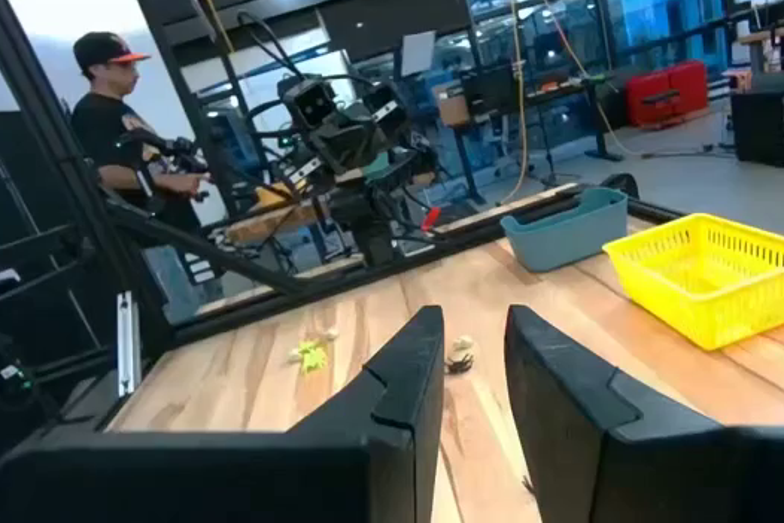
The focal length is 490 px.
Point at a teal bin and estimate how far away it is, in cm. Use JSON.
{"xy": [565, 237], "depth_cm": 59.3}
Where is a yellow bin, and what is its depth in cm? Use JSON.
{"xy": [714, 301], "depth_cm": 35.2}
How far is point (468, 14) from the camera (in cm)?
361.7
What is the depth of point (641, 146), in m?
3.962
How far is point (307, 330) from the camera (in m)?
0.629
